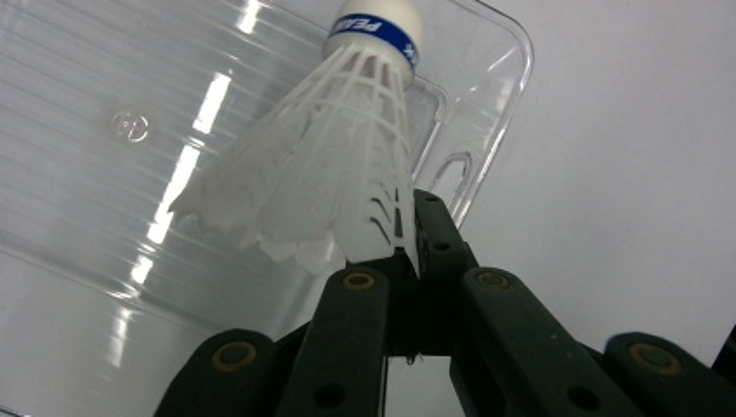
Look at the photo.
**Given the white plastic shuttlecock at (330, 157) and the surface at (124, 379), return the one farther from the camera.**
the surface at (124, 379)

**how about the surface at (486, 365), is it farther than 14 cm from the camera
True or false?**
false

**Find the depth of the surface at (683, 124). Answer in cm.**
18.7 cm

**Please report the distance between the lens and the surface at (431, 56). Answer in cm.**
17.4 cm

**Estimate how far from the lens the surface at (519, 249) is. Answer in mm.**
188 mm

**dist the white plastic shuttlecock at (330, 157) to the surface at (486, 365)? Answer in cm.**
5.5 cm

